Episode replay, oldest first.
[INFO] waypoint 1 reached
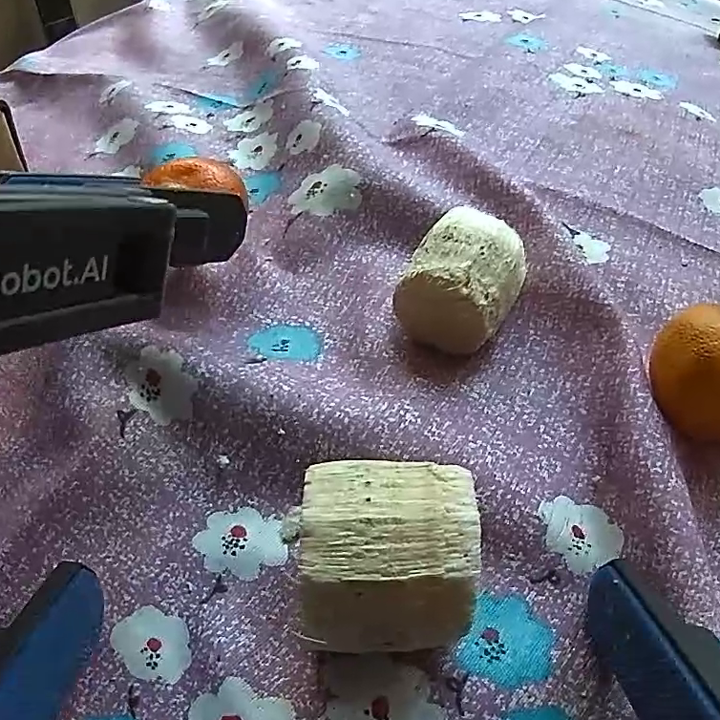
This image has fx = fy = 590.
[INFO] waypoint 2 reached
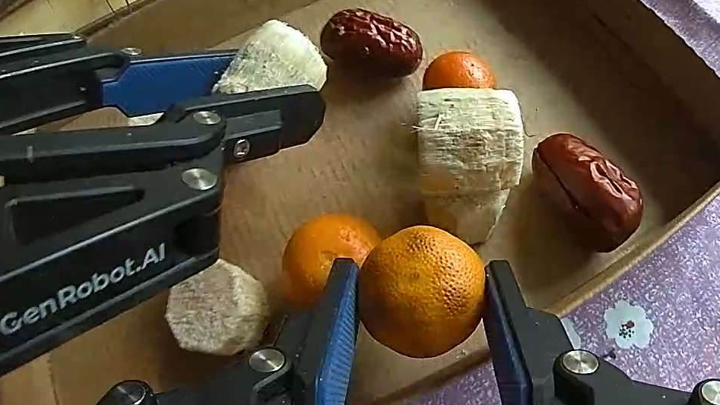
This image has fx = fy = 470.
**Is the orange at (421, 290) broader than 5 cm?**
No

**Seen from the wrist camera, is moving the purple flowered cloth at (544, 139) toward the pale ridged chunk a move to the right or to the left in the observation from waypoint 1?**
Left

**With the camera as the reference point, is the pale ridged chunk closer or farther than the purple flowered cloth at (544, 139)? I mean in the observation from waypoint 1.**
Closer

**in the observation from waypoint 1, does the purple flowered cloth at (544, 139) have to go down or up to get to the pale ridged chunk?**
Down

